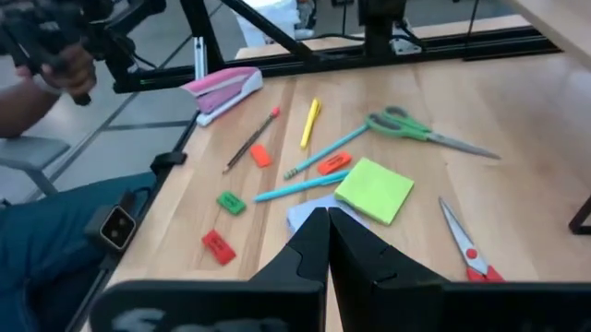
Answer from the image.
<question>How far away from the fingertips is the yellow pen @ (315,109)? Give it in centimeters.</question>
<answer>Roughly 43.8 cm.</answer>
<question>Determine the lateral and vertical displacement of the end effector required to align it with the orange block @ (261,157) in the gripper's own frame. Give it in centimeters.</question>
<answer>Aligning the claw with the orange block @ (261,157) in the gripper frame takes 6.6 cm to the left and 9.3 cm down.</answer>
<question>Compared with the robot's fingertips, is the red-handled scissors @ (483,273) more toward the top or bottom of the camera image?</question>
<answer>The red-handled scissors @ (483,273) is closer to the bottom edge than the robot's fingertips.</answer>
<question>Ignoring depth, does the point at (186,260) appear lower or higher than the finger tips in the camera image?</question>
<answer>In the camera image, the point at (186,260) appears lower than the finger tips.</answer>
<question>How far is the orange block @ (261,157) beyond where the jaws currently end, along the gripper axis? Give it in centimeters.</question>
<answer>It's 34.6 cm.</answer>
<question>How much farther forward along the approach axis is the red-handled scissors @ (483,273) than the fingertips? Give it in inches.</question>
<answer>5.5 in in the pointing direction.</answer>
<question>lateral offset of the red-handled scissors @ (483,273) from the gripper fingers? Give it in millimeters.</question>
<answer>171 mm to the right to line up with the red-handled scissors @ (483,273).</answer>
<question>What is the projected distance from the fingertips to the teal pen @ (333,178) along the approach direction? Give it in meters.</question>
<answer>Approx. 0.282 m.</answer>
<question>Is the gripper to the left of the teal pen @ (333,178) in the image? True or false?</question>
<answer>True.</answer>
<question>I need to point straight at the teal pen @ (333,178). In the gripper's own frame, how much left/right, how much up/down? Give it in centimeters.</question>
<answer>In the gripper's own frame, pointing the fingers straight at the teal pen @ (333,178) calls for a shift of 4.0 cm to the right and 10.2 cm down.</answer>
